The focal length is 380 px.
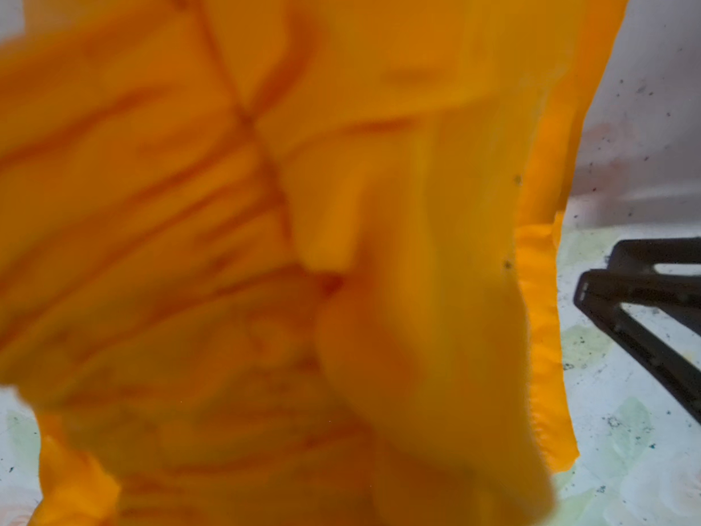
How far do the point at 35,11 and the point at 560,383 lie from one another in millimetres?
301

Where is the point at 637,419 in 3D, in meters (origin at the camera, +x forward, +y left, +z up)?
(0.274, -0.170, -0.087)

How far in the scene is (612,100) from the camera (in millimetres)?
199

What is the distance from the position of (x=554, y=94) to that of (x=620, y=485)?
0.805ft

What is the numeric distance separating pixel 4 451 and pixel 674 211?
1.323 ft

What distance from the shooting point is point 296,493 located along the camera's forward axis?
0.115 metres

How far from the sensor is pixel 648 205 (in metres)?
0.222

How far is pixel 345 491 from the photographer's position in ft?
0.352

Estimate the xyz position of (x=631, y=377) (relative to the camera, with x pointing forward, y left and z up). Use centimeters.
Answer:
(26.1, -16.0, -6.1)

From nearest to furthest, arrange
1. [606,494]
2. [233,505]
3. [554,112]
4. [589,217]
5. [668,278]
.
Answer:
1. [233,505]
2. [668,278]
3. [554,112]
4. [589,217]
5. [606,494]

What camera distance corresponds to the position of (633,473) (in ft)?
0.953

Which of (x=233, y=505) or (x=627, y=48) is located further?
(x=627, y=48)

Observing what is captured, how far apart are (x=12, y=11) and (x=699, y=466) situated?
0.454m

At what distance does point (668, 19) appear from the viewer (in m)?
0.190

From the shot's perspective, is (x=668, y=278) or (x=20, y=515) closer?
(x=668, y=278)

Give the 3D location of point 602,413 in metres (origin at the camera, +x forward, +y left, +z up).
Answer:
(0.268, -0.148, -0.083)

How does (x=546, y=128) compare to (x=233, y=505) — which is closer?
(x=233, y=505)

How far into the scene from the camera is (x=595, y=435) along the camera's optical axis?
274 millimetres

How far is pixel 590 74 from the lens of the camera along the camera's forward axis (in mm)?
183

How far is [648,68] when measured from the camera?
19.6 cm

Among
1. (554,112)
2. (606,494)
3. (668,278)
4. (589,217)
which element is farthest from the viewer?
(606,494)

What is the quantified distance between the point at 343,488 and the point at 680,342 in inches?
9.40

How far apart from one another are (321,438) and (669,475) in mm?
290
